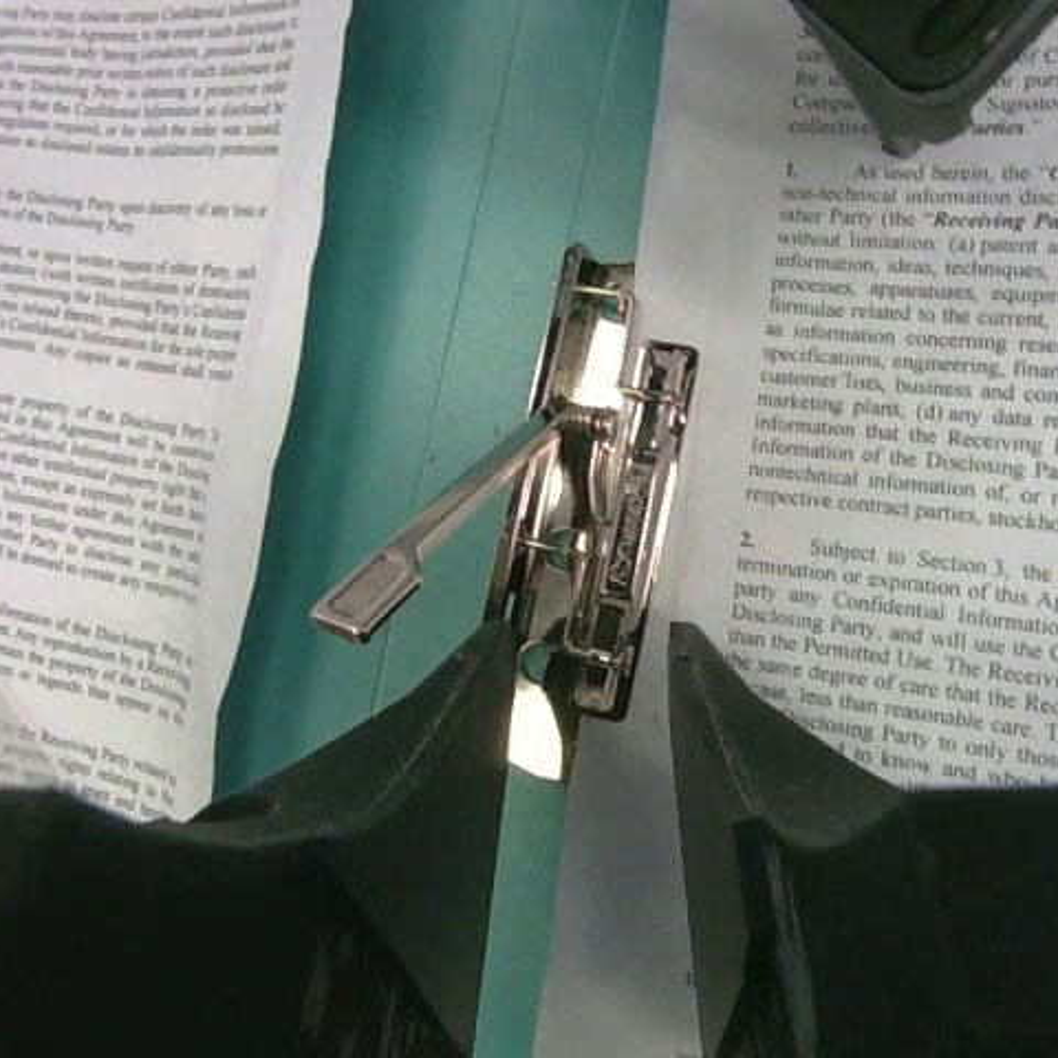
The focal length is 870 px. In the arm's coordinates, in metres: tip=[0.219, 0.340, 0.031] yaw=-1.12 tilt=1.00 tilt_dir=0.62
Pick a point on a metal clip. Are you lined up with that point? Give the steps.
Metal clip: pixel (607, 508)
Spot straight below the gripper: (604, 646)
Offset right in the picture ≈ 0.001 m
Offset up in the picture ≈ 0.025 m
Picture right, in the arm's axes = (cos(yaw), sin(yaw)) = (cos(-1.12), sin(-1.12)) = (0.436, -0.900)
Picture up, in the arm's axes = (-sin(yaw), cos(yaw)) = (0.900, 0.436)
Move = offset right × picture right + offset up × picture up = 0.001 × (0.436, -0.900) + 0.025 × (0.900, 0.436) = (0.023, 0.010) m
New position = tip + move = (0.219, 0.340) + (0.023, 0.010) = (0.242, 0.350) m
Distance to move = √(0.023² + 0.010²) = 0.025 m
Lined up (within 0.02 m)? 0.025 ≥ 0.02, so no
